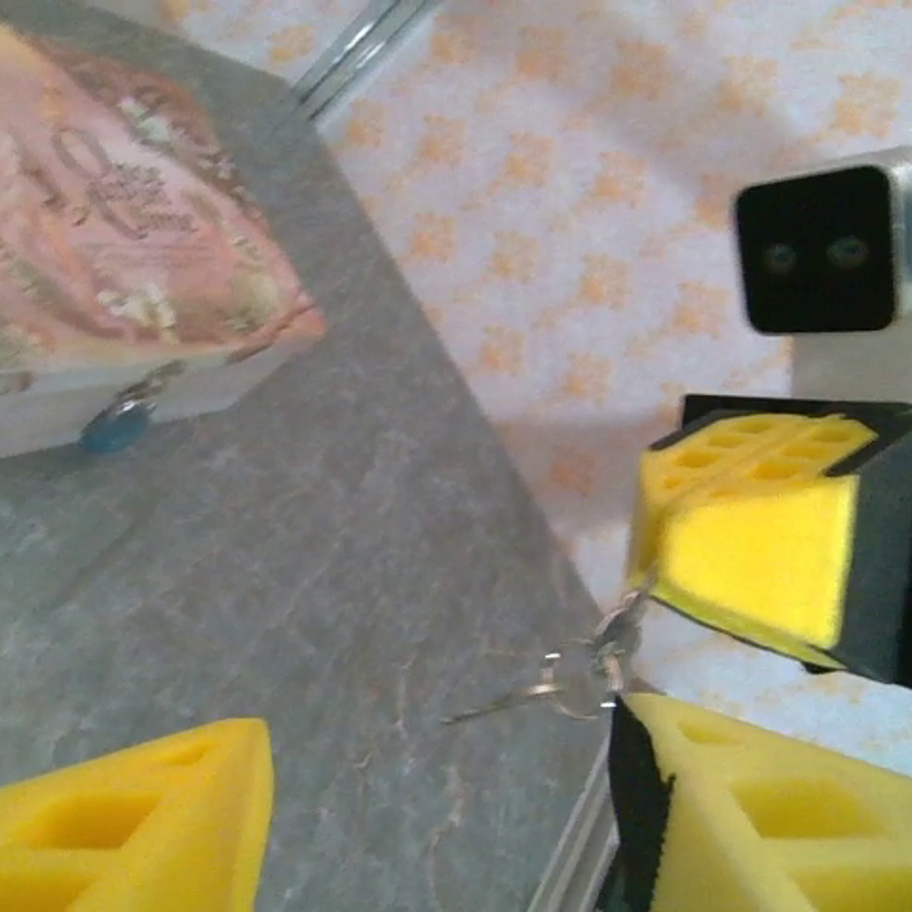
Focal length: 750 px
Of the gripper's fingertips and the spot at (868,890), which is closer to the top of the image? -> the gripper's fingertips
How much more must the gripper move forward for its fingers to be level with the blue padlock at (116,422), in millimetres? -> approx. 238 millimetres
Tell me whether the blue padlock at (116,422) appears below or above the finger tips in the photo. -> above
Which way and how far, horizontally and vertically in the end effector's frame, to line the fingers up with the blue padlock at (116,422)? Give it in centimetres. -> 14.6 centimetres left and 6.0 centimetres down
